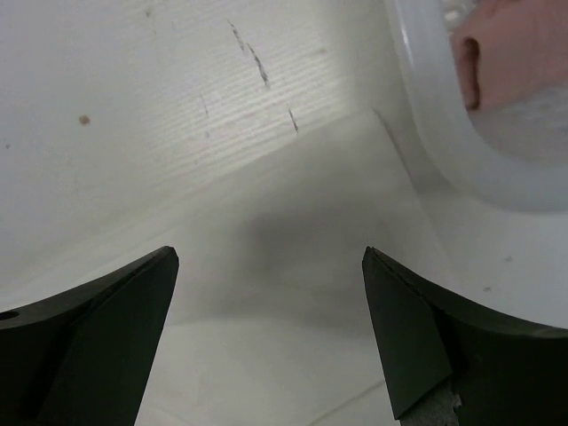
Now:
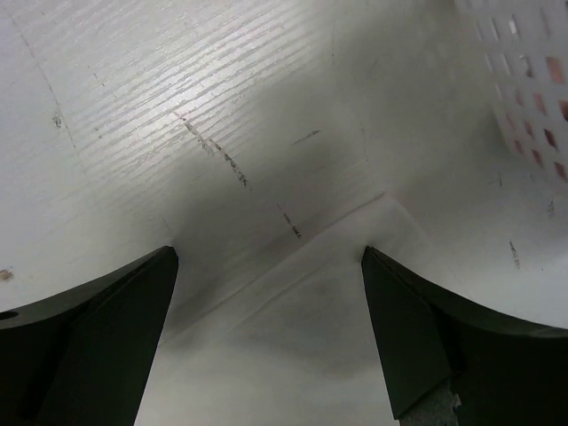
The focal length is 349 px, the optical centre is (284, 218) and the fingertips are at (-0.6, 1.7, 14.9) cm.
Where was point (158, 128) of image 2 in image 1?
[214, 29]
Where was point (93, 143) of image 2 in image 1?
[168, 33]
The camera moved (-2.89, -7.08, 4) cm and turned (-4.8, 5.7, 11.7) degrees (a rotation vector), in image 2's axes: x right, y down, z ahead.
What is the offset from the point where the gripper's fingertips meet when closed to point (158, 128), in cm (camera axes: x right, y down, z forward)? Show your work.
In image 1: (214, 29)
Lens distortion: small
Without the rotation = (214, 29) rotated by (4.8, -5.7, -11.7) degrees = (129, 6)
Disparity in y = 6 - 128 = -122 px
Pixels from centre = 6 - 218 = -212 px
Depth = (focal length * move down - pixels from centre * move ahead) / disparity = (349 * (-7.08) - (-212) * 4) / (-122) = (-2470.92 - (-848)) / (-122) = -1622.92 / (-122) = 13.3 cm
Right of the camera = (x - centre x) * depth / focal length = (158 - 284) * 13.3 / 349 = -4.8 cm
Down from the camera = (y - centre y) * depth / focal length = (128 - 218) * 13.3 / 349 = -3.4 cm
From the fingertips = (right, down, depth) - fingertips = (-4.8, -3.4, 13.3) - (-0.6, 1.7, 14.9) = (-4.2, -5.1, -1.6) cm
Is that point where the fingertips would close? no
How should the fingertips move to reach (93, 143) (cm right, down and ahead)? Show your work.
In image 1: (168, 33)
Lens distortion: small
Without the rotation = (168, 33) rotated by (4.8, -5.7, -11.7) degrees = (79, 19)
Disparity in y = 19 - 143 = -124 px
Pixels from centre = 19 - 218 = -199 px
Depth = (focal length * move down - pixels from centre * move ahead) / disparity = (349 * (-7.08) - (-199) * 4) / (-124) = (-2470.92 - (-796)) / (-124) = -1674.92 / (-124) = 13.5 cm
Right of the camera = (x - centre x) * depth / focal length = (93 - 284) * 13.5 / 349 = -7.4 cm
Down from the camera = (y - centre y) * depth / focal length = (143 - 218) * 13.5 / 349 = -2.9 cm
From the fingertips = (right, down, depth) - fingertips = (-7.4, -2.9, 13.5) - (-0.6, 1.7, 14.9) = (-6.8, -4.6, -1.4) cm
Is that point where the fingertips would close? no
